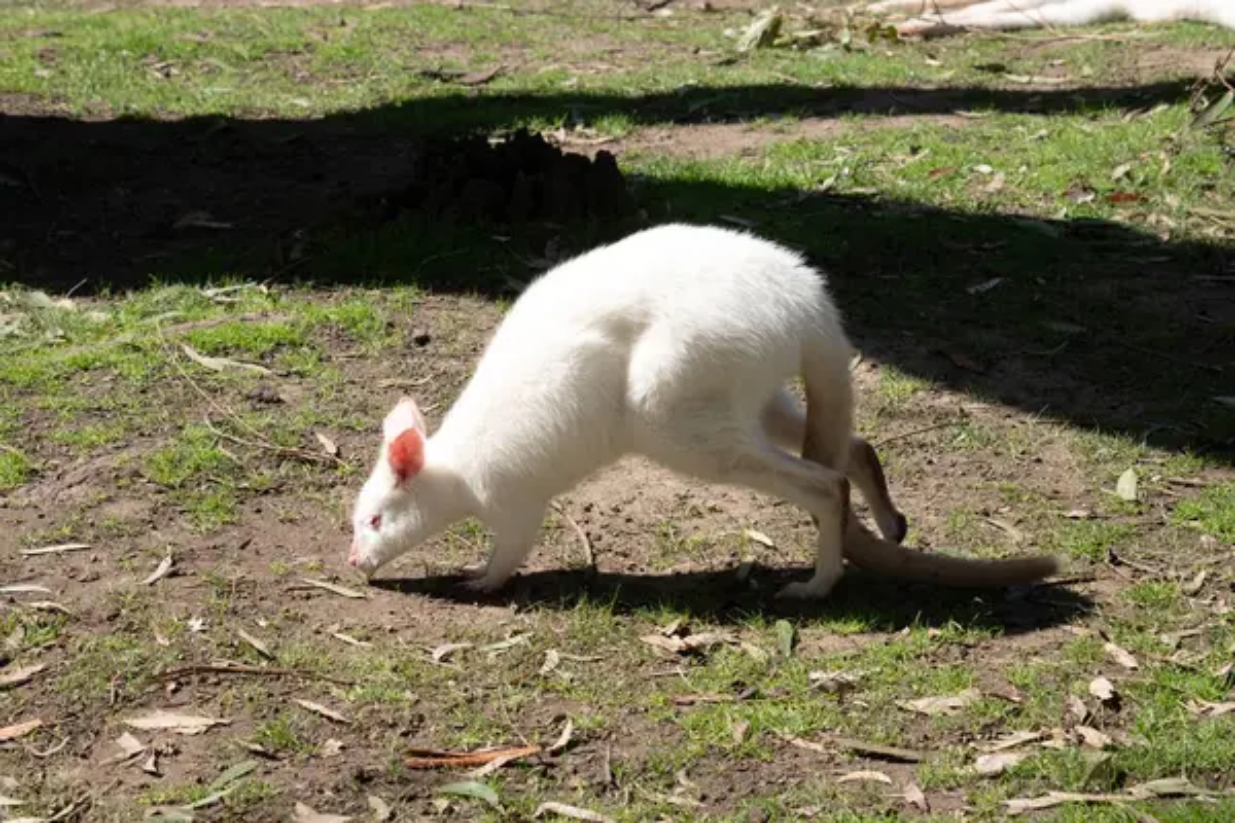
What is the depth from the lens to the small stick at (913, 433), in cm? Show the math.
Edge pixels: (873, 443), (963, 420)
True span across the view ≈ 32.0 cm
Span in pixels = √((963 - 873)² + (443 - 420)²) = 93 px
Focal length ≈ 1770 px
Depth = focal length · true span / span in pixels = 1770 · 32.0 / 93 = 609.0 cm
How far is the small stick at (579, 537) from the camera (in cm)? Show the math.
Edge pixels: (557, 501), (595, 571)
True span across the view ≈ 24.4 cm
Span in pixels = √((595 - 557)² + (571 - 501)²) = 80 px
Depth = focal length · true span / span in pixels = 1770 · 24.4 / 80 = 539.9 cm
